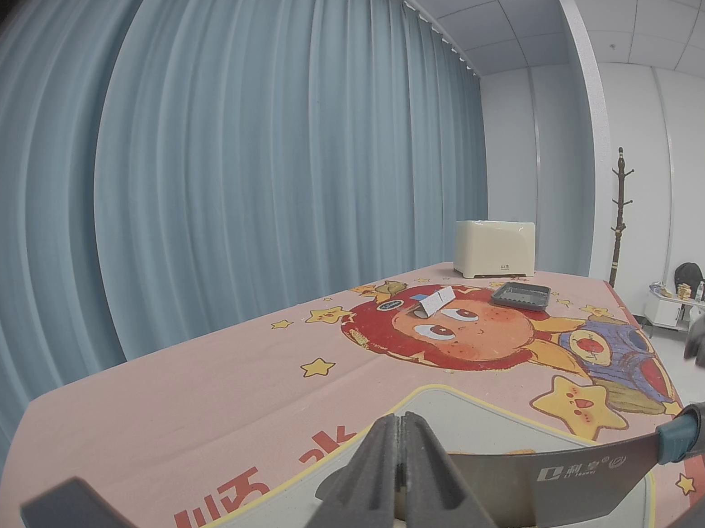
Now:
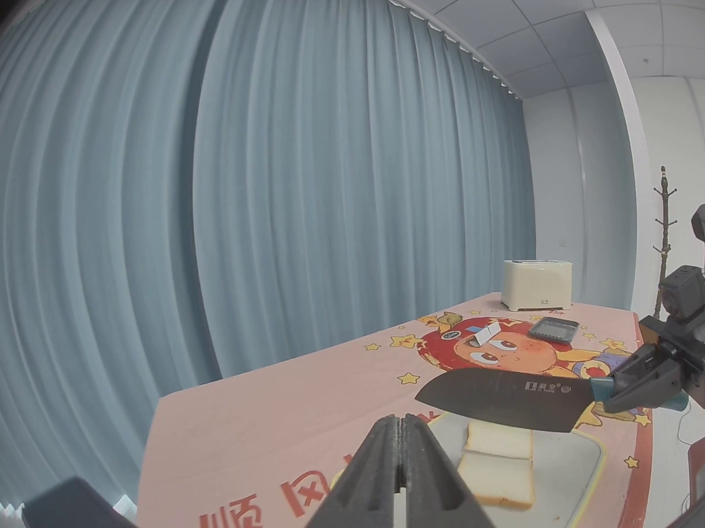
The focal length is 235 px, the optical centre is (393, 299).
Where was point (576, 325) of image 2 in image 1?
[547, 291]
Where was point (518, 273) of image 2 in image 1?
[475, 233]
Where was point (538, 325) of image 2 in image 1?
[501, 291]
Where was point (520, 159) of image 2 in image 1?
[474, 135]
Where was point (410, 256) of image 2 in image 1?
[351, 226]
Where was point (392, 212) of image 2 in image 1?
[331, 176]
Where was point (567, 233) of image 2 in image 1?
[519, 211]
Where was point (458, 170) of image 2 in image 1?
[408, 137]
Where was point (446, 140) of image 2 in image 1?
[396, 104]
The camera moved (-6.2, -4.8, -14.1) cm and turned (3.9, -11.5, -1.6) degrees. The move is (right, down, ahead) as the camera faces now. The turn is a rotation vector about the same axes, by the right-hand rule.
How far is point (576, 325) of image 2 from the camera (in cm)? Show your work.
Match in image 1: (547, 291)
Lens distortion: too large to triangulate
Depth: about 52.1 cm
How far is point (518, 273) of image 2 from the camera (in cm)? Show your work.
Match in image 1: (475, 233)
Lens distortion: too large to triangulate
Depth: about 69.8 cm
